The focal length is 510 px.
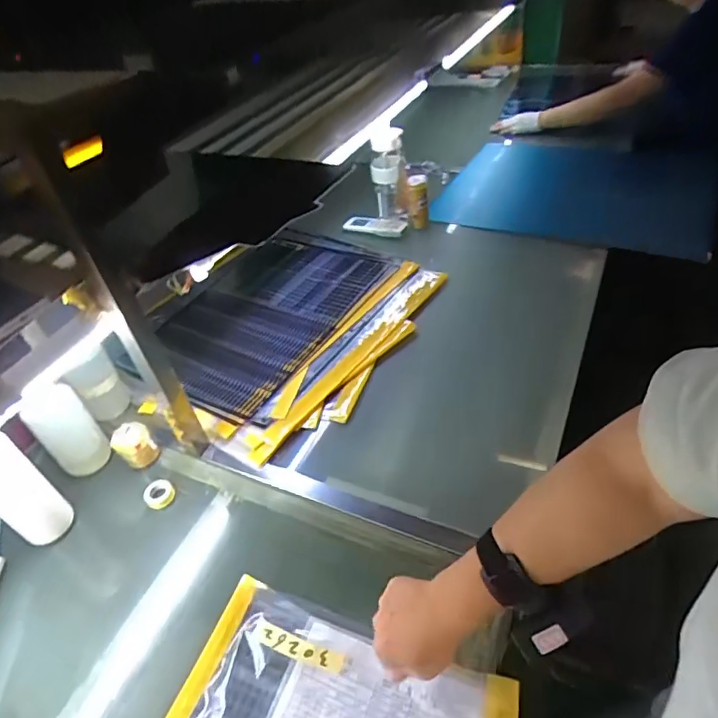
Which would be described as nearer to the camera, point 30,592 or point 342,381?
point 30,592

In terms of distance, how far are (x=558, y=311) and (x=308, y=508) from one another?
748mm

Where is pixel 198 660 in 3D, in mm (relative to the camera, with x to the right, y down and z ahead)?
(-180, 338, 578)

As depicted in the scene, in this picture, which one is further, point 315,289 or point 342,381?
point 315,289

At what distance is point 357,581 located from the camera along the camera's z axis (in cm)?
63.3

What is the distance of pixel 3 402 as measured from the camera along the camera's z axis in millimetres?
475

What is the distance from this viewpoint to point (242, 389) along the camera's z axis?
0.877m

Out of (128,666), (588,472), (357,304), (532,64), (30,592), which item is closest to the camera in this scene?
(588,472)

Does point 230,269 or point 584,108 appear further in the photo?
point 584,108

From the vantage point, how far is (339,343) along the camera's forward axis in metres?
0.946

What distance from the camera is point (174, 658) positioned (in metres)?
0.589

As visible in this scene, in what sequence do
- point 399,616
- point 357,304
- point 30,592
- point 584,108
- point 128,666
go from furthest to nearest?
point 584,108, point 357,304, point 30,592, point 128,666, point 399,616

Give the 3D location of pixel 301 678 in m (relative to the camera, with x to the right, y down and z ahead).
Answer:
(-0.062, 0.343, 0.551)

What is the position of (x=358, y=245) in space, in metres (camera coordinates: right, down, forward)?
(-0.001, -0.271, 1.231)

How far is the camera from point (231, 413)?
838 mm

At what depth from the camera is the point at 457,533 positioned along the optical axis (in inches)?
25.92

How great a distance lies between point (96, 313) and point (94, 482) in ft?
0.969

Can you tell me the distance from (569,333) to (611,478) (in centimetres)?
83.7

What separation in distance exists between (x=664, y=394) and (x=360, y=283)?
0.805m

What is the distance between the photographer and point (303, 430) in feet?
2.658

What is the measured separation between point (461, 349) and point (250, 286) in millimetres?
483

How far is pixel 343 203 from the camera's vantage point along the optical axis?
4.129 ft

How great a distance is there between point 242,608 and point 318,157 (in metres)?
0.863
